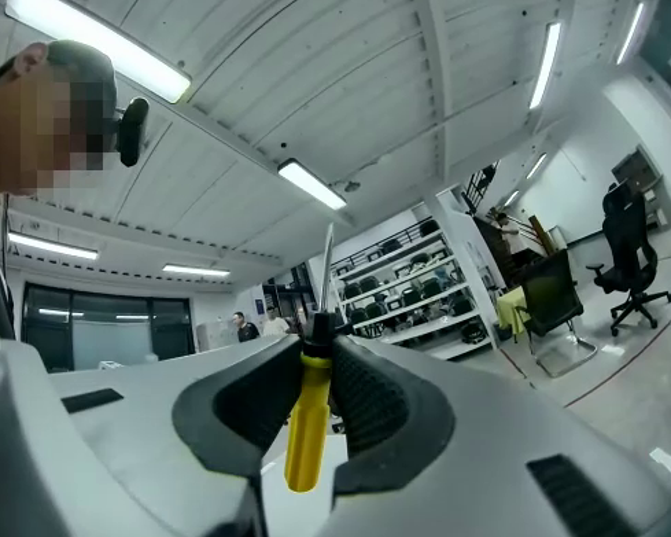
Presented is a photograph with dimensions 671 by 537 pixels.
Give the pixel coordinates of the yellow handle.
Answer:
[306, 419]

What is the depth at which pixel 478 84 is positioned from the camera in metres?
1.65

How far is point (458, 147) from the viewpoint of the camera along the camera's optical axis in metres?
2.81

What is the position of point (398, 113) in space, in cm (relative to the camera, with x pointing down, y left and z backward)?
(-166.7, -73.4, -187.1)

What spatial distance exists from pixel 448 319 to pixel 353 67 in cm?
340.6

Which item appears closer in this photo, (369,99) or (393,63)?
(393,63)

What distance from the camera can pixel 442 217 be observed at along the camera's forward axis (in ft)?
10.75

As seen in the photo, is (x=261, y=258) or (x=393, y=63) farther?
(x=261, y=258)

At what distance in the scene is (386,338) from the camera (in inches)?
141.74

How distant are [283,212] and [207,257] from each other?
1.56 metres

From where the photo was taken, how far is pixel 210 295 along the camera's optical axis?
5.18 m

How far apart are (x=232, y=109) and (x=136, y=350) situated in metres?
5.04

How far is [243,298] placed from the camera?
616.2 centimetres

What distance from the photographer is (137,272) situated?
3223 mm

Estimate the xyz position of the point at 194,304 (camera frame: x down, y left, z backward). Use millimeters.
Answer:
(1015, 3571, -4665)

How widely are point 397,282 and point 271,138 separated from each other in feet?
8.66

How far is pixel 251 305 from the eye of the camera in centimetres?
635.5

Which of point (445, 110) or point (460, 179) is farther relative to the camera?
point (460, 179)
